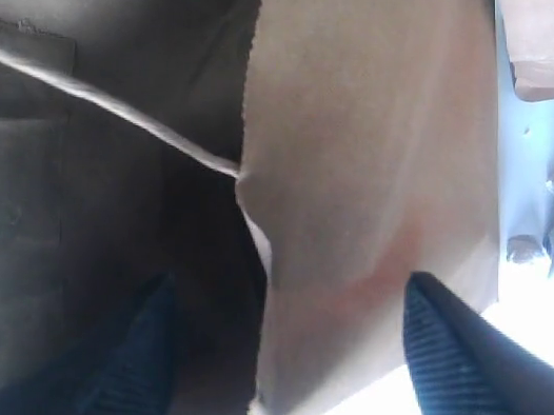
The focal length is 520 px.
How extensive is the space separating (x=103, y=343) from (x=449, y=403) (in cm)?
6.2

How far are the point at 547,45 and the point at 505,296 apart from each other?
0.164 metres

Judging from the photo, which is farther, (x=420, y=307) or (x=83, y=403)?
(x=420, y=307)

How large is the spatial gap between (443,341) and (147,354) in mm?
56

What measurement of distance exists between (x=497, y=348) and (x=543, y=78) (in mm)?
291

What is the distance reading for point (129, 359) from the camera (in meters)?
0.093

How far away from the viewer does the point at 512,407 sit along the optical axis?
7.1 cm

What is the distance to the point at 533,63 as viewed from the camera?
1.065ft

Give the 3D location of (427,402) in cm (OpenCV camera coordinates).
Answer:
(3.0, 3.9, 10.9)

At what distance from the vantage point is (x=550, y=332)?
0.342 meters

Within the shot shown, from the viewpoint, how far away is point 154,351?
0.106 meters

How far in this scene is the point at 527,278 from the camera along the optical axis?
342mm

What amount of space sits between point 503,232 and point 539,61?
0.111 meters

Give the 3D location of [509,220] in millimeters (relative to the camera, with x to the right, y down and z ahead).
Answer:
(152, 8, 342)

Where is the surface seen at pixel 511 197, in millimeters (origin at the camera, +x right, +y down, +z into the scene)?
(153, -7, 340)

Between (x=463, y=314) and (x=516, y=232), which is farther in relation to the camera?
(x=516, y=232)

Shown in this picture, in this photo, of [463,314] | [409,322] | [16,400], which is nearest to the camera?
[16,400]

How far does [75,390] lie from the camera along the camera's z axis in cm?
7.5

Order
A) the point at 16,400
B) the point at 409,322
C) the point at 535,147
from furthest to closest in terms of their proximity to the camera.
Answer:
the point at 535,147 > the point at 409,322 > the point at 16,400

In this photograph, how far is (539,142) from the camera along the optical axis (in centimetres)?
32.9

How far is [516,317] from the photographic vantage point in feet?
1.150

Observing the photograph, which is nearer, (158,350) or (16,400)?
(16,400)
